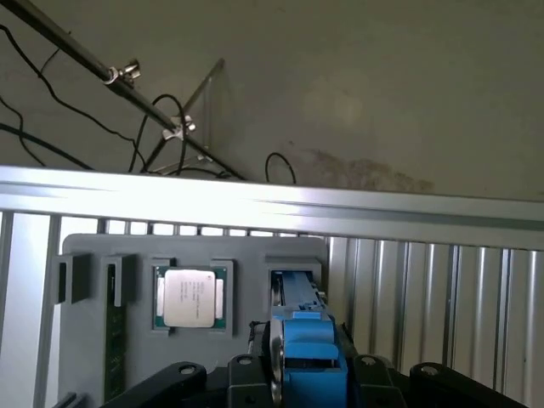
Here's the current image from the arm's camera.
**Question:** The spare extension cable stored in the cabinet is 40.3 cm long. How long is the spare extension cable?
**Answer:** The spare extension cable is 40.3 cm long.

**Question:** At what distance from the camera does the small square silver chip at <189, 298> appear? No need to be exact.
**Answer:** 25 centimeters

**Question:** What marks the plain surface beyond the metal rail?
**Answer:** It has an irregular brownish stain or worn patch.

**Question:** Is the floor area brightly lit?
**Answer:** No, fairly dim

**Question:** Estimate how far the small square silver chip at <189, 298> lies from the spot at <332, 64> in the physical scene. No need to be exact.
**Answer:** 109 centimeters

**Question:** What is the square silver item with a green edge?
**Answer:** It is a computer processor chip.

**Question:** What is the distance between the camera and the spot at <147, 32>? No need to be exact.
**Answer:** 115 centimeters

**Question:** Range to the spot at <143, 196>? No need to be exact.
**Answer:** 27 centimeters

